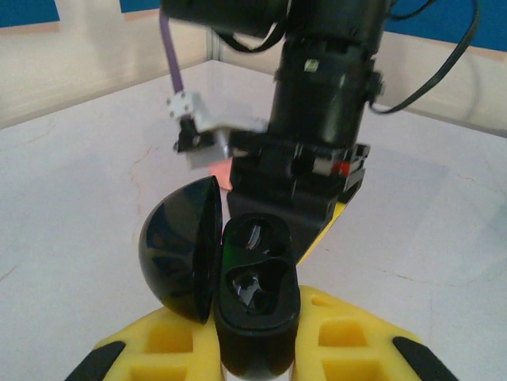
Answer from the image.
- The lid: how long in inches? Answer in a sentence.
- The estimated length of the lid is 1.2 in.
